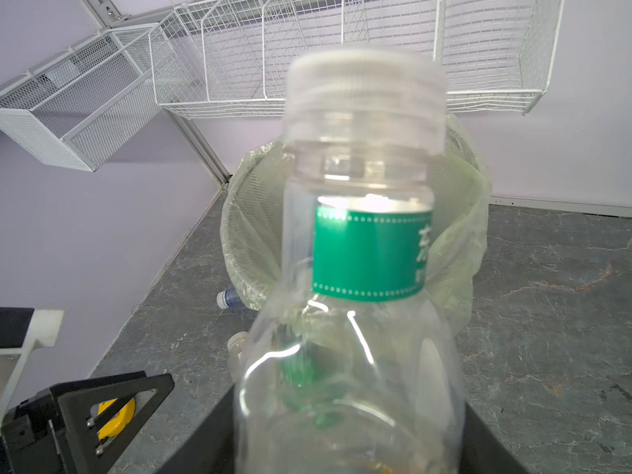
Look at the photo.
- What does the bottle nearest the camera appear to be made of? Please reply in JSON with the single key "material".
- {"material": "plastic"}
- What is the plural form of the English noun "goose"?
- Geese
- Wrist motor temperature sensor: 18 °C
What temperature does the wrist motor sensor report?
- 18 °C
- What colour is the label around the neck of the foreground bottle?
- Green, with white markings
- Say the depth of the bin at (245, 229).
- about 30.7 cm
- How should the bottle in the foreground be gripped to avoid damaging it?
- It should be held with gentle, even pressure so that its thin walls do not buckle.
